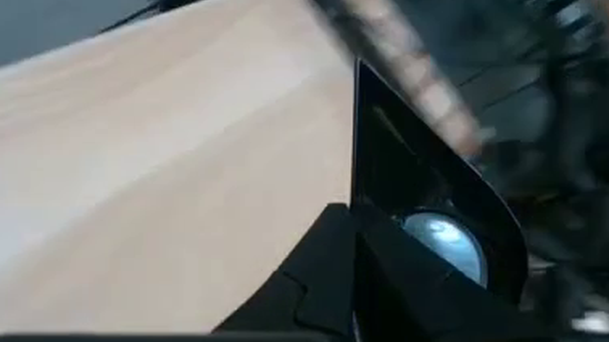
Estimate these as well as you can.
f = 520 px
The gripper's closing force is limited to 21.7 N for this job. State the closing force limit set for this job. 21.7 N
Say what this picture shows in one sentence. A blurry, tilted close view shows a black gripper part with a shiny round spot on it, in front of a pale wood-toned surface and a dark, cluttered background.
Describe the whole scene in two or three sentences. A pale, wood-toned surface fills much of the left side, blurred as if the camera were moving. Black angular parts, probably the gripper's, rise from the bottom edge, and one carries a bright bluish-white round spot. The right side behind them is dark and cluttered, too blurred to make out clearly.
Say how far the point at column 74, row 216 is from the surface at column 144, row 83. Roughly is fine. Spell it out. ninety-four millimetres
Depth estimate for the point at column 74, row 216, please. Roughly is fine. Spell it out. two hundred sixty-nine millimetres
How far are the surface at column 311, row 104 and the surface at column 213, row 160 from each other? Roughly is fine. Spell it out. one hundred five millimetres
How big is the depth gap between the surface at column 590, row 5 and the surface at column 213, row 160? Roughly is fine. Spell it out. one thousand two hundred ninety-two millimetres
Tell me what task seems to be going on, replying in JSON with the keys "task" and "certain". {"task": "unclear; the gripper seems to be moving near a pale surface, with no object clearly being handled", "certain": false}
